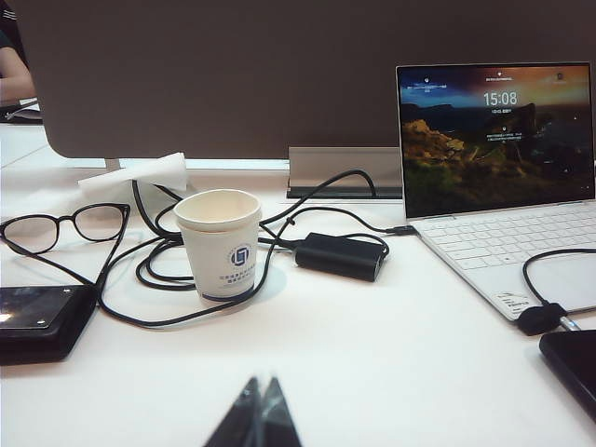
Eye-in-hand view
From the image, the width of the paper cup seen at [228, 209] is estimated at 6.4cm.
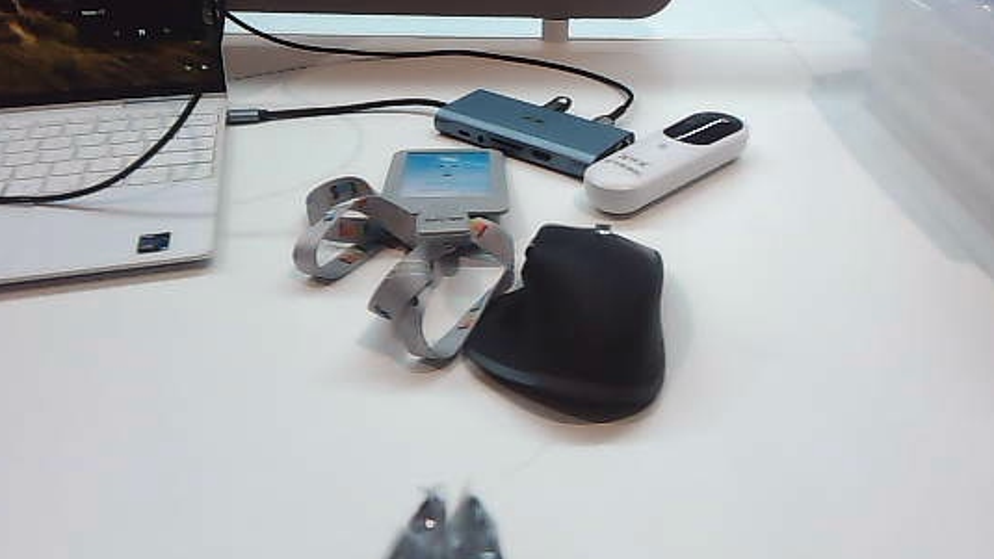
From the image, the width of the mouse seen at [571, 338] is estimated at 6.4cm.
